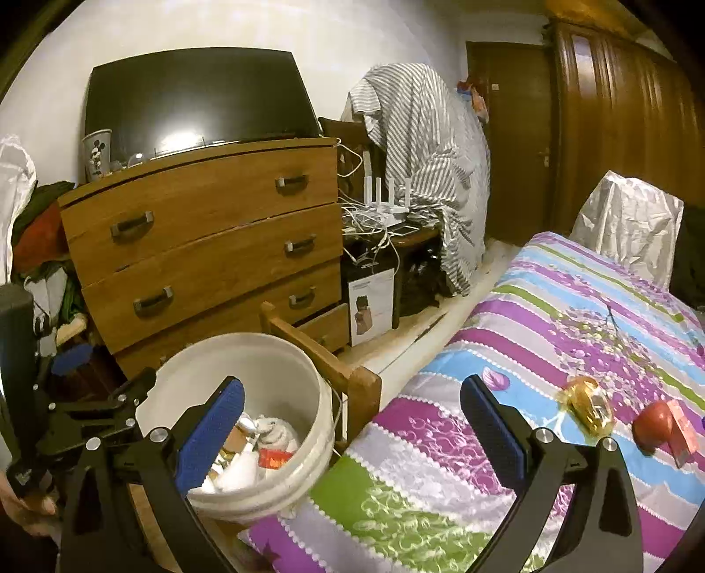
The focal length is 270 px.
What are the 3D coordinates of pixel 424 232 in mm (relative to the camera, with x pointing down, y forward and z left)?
(-304, 1156, -321)

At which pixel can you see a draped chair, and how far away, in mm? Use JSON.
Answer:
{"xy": [423, 154], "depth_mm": 1182}

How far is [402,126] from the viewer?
1154 mm

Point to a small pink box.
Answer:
(683, 432)

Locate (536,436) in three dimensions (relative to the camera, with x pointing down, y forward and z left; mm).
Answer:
(42, 61, -57)

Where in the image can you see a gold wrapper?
[588, 408]

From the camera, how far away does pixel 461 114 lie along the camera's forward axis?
1379 millimetres

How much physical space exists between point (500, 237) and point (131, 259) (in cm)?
274.7

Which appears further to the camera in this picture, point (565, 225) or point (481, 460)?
point (565, 225)

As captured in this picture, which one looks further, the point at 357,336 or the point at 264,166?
the point at 357,336

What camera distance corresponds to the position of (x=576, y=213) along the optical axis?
1379 mm

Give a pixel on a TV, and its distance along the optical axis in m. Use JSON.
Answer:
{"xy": [198, 97], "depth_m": 0.583}

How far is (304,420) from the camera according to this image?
372 millimetres

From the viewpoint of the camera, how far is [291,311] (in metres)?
0.87

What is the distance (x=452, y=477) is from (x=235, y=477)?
0.29 meters

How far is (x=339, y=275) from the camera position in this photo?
968 millimetres

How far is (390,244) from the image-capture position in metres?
1.04

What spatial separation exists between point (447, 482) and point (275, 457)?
0.23 metres

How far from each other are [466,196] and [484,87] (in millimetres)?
1576

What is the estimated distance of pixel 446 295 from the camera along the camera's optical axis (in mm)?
1465

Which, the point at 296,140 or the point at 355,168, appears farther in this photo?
the point at 355,168

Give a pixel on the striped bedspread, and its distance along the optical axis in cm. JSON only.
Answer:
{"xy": [551, 309], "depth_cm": 46.9}
